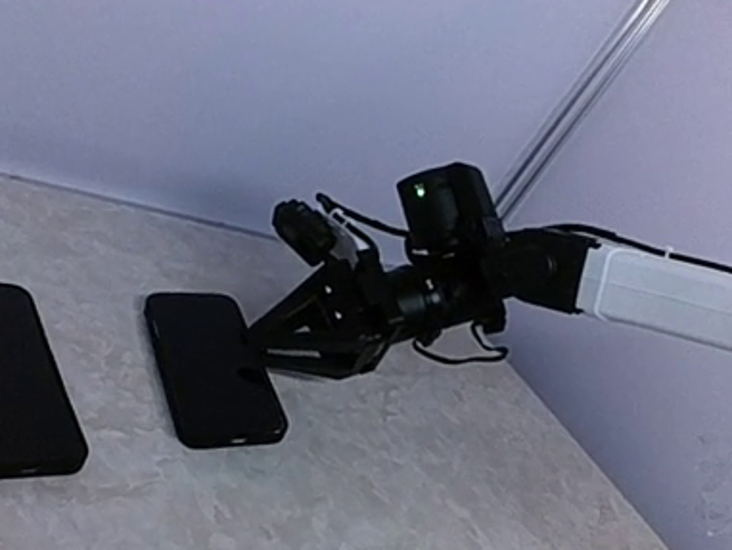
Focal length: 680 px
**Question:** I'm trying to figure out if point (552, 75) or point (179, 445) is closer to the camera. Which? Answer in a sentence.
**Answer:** Point (179, 445) is closer to the camera.

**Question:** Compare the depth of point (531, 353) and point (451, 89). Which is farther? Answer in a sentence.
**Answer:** That's point (531, 353).

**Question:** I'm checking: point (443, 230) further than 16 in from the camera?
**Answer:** Yes

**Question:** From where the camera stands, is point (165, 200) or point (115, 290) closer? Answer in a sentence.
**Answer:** The nearer one is point (115, 290).

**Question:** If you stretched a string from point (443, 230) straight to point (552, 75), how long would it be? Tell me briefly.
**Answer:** About 19.1 in, straight-line.

